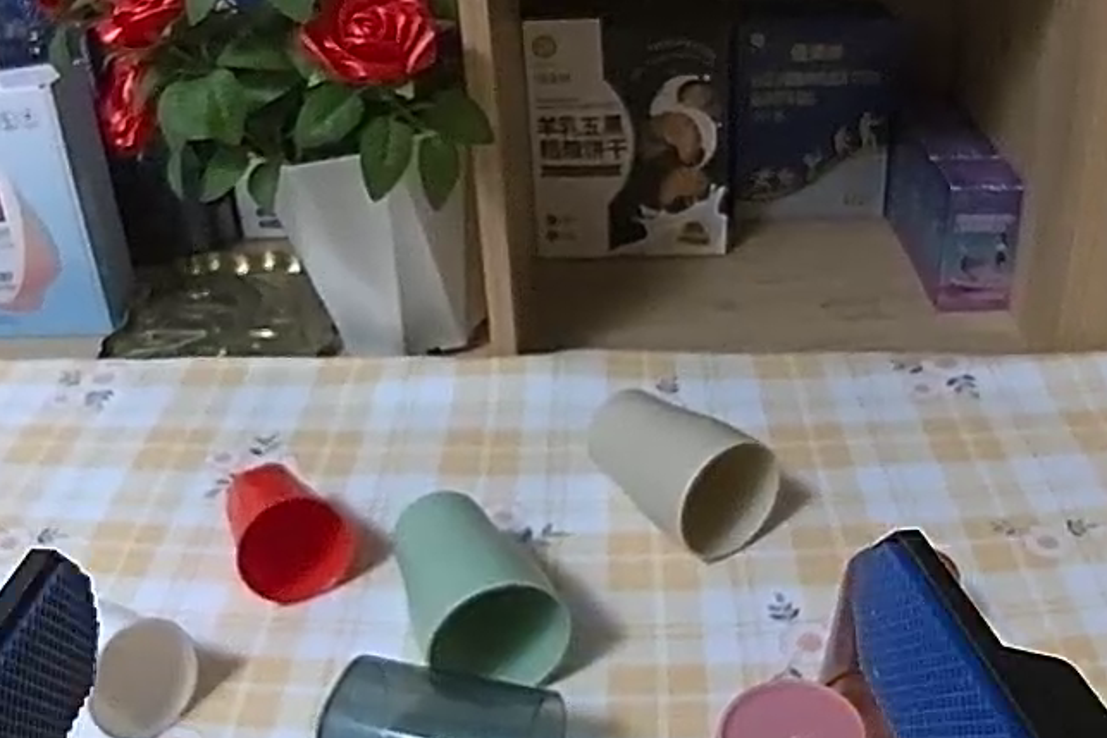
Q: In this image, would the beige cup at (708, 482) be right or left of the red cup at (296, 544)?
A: right
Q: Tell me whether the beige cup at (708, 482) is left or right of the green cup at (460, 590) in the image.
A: right
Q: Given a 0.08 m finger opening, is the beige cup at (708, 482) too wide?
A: No
